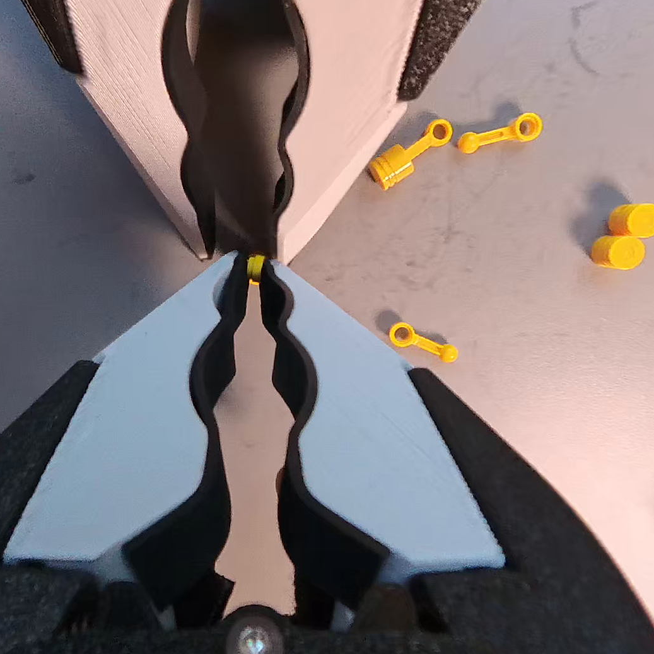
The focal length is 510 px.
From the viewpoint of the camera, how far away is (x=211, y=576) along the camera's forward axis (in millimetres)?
181

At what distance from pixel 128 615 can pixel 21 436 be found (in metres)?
0.036

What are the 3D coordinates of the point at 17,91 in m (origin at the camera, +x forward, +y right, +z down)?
(0.142, -0.096, -0.072)

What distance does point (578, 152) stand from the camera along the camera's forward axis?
0.538ft

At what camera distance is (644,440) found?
7.32 inches

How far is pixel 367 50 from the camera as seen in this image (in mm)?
97

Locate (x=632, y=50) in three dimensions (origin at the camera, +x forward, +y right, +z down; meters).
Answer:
(0.159, 0.085, -0.079)

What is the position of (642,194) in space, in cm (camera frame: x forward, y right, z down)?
(16.8, 9.2, -4.0)

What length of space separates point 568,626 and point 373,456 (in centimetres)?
3.0

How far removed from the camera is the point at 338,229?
161mm

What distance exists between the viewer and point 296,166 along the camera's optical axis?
0.383ft

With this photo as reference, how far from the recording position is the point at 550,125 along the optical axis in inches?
6.35

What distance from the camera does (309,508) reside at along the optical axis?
71mm

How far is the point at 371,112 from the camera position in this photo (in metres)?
0.108
